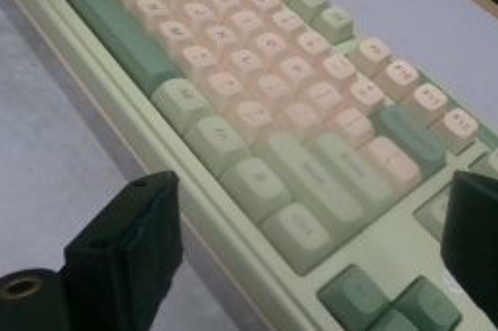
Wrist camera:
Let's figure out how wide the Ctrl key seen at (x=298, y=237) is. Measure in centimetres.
Roughly 2.2 centimetres.
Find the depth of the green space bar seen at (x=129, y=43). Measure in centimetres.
Roughly 17.6 centimetres.
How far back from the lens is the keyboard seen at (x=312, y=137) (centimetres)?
Roughly 17.5 centimetres.
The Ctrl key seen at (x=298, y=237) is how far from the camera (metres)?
Roughly 0.141 metres.
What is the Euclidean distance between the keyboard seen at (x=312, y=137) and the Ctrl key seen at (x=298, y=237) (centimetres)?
Roughly 5.1 centimetres.
